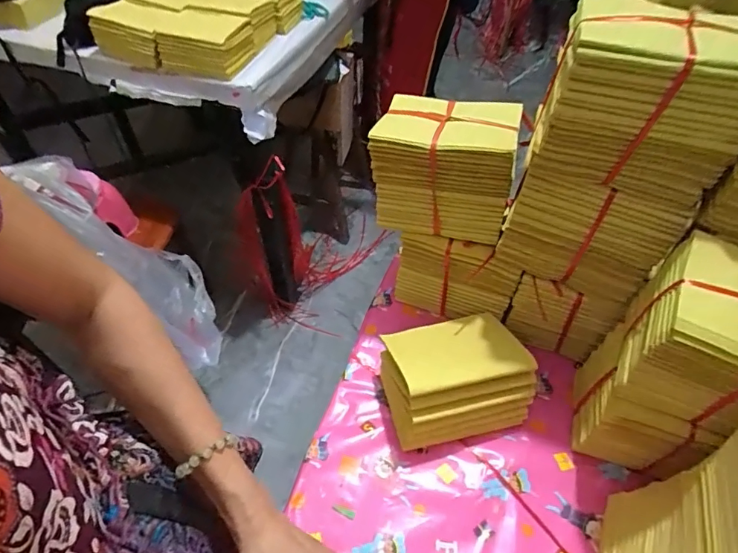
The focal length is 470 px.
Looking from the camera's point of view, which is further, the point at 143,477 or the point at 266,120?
the point at 266,120

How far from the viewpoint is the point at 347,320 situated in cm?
163.2

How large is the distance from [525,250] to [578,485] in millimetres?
288

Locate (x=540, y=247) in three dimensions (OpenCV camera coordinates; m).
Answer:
(0.201, -0.034, 0.550)

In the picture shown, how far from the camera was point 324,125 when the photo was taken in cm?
170.1

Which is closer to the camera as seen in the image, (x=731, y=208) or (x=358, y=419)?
(x=731, y=208)

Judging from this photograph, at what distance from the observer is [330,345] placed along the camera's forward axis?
1562mm

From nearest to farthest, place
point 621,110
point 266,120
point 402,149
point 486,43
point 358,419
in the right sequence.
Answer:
point 621,110
point 402,149
point 358,419
point 266,120
point 486,43

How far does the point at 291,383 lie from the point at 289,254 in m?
0.402

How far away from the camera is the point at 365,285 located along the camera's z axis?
173.7cm

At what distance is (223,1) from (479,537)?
116.8 cm

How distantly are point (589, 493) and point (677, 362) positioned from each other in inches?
9.30

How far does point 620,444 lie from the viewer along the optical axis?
530mm

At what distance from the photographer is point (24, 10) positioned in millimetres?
1128

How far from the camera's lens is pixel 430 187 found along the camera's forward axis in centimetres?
55.0

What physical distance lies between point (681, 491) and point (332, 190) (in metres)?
1.799

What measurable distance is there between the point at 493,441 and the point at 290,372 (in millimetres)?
984

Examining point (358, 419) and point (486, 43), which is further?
point (486, 43)

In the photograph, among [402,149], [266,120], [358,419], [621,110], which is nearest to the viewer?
[621,110]

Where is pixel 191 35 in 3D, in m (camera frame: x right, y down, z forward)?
(-0.370, -0.504, 0.980)

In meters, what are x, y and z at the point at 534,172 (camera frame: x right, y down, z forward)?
(0.171, -0.107, 0.485)

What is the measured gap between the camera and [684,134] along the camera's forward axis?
40.4cm

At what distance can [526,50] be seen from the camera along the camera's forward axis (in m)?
2.543
